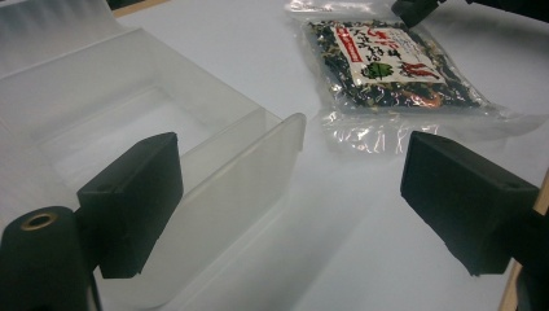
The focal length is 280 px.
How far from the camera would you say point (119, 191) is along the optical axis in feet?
0.210

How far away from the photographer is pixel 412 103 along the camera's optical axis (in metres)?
0.272

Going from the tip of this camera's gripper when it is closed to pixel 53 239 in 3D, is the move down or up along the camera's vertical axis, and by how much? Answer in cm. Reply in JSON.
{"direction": "down", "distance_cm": 2.2}

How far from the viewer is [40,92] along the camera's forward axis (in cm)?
22.2

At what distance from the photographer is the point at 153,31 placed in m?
0.368

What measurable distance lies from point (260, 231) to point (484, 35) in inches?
17.23

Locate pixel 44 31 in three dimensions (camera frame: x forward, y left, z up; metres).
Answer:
(0.229, 0.189, 0.102)

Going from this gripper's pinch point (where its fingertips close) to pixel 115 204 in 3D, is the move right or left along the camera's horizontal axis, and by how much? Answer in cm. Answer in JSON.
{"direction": "left", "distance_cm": 4.1}

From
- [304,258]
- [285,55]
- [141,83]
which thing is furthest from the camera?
[285,55]

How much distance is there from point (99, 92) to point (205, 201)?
199 mm

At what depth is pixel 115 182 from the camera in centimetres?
6.8

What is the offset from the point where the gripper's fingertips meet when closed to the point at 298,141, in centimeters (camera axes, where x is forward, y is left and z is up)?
(6.3, -1.0, 0.4)

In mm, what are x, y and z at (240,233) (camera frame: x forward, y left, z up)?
(187, 23, -52)

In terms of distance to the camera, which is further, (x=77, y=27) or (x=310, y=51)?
(x=310, y=51)

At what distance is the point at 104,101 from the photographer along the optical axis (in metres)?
0.261

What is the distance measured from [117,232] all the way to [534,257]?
9.4cm

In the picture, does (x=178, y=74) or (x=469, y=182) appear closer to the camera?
(x=469, y=182)

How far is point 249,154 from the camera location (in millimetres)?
129

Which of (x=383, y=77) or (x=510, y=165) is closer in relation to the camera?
(x=510, y=165)

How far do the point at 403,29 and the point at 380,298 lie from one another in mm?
339

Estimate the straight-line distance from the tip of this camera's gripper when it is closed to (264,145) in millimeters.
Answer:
29

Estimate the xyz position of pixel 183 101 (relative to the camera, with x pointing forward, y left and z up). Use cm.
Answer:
(27.2, 8.9, 5.2)

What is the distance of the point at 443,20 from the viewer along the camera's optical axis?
42.9 centimetres

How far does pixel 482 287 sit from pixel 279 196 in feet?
0.465

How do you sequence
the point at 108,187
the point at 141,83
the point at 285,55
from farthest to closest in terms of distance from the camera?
the point at 285,55
the point at 141,83
the point at 108,187

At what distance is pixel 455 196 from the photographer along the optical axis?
78 mm

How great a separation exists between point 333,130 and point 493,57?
270mm
